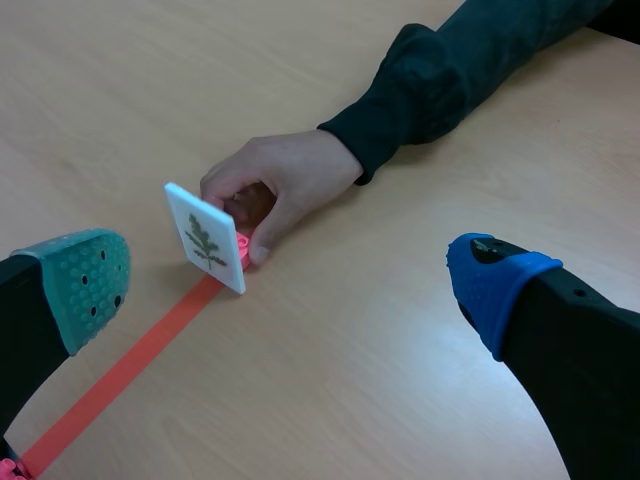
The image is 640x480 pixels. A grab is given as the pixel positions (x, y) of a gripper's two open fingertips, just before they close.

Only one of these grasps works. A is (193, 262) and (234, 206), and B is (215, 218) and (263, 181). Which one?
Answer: A

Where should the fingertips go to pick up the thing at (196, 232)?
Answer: [[162, 224], [254, 238]]

